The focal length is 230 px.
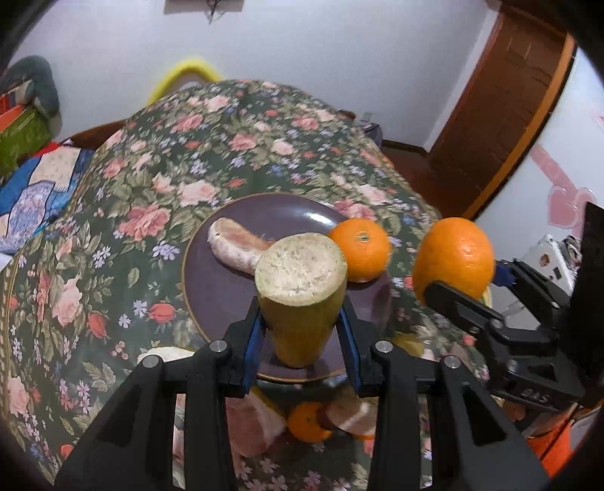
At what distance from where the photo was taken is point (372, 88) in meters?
1.345

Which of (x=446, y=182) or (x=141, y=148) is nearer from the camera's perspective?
(x=141, y=148)

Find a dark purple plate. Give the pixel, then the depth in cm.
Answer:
(211,280), 18.8 cm

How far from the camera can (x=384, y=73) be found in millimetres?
1250

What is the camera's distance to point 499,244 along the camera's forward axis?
2.960 ft

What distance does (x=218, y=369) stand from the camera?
0.067 m

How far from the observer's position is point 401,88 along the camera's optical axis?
1384 millimetres

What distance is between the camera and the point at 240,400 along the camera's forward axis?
126 mm

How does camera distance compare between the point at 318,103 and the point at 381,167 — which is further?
the point at 318,103

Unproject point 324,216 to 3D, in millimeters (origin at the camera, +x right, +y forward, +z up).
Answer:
(24, 257, 30)

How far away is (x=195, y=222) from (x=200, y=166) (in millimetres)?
121

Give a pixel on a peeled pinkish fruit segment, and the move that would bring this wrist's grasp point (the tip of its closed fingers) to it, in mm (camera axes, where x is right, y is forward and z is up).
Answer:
(238, 242), offset (-56, 67, 36)

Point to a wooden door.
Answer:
(502, 110)

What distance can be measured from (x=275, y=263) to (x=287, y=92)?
1.848ft

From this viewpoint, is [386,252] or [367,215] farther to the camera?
[367,215]

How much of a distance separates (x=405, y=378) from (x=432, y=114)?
2362 millimetres

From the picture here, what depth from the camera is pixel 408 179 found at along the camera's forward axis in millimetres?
1646

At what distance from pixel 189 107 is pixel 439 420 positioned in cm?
55.9

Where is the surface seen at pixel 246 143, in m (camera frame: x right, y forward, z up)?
(-0.093, 0.351, 0.166)

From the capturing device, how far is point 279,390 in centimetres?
15.1

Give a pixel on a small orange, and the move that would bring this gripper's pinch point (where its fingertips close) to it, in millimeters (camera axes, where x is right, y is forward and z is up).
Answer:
[361,249], offset (51, 66, 29)
